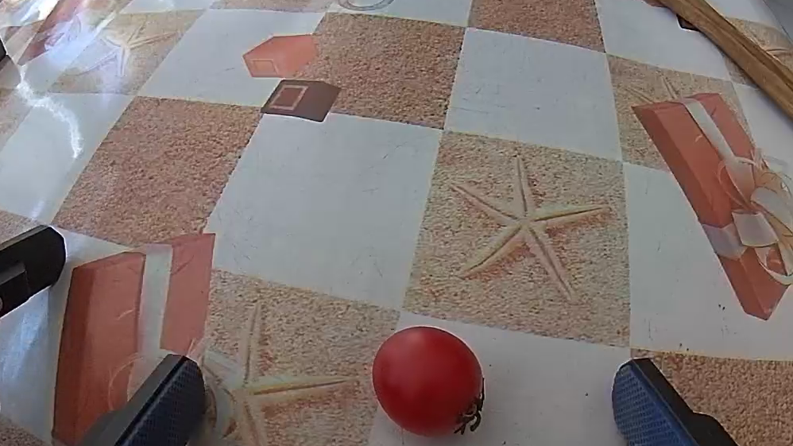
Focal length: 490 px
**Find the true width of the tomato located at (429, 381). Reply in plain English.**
Best guess: 2.3 cm.

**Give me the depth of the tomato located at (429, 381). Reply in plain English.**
The tomato located at (429, 381) sits about 9.6 cm away.

